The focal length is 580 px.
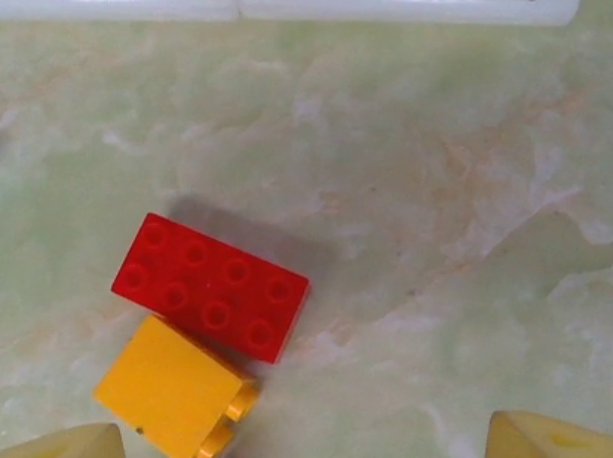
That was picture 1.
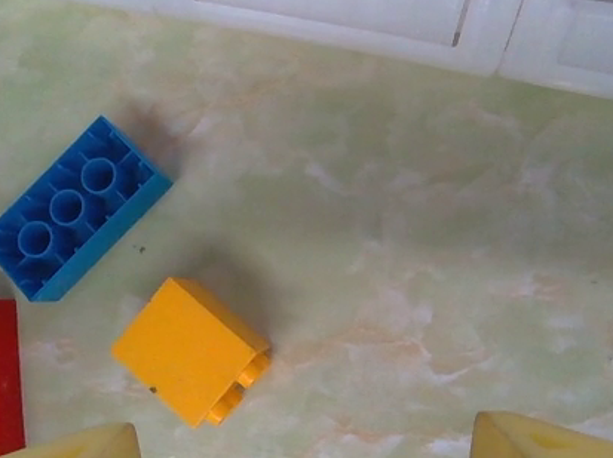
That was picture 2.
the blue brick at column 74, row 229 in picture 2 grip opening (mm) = 37
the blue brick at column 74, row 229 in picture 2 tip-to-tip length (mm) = 65
